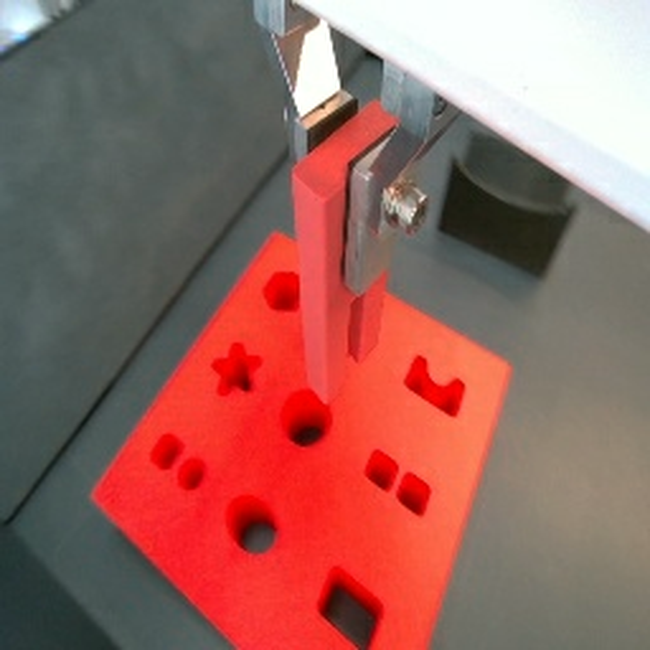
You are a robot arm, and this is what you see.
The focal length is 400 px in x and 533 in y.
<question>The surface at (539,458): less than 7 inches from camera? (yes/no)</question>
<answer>No</answer>
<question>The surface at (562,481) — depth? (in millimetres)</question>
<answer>321 millimetres from the camera.</answer>
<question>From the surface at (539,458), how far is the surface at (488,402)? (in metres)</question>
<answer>It's about 0.08 metres.</answer>
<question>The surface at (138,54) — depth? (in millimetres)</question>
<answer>405 millimetres from the camera.</answer>
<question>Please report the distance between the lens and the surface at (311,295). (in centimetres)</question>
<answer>Around 15 centimetres.</answer>
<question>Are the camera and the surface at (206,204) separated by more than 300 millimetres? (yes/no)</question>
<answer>Yes</answer>
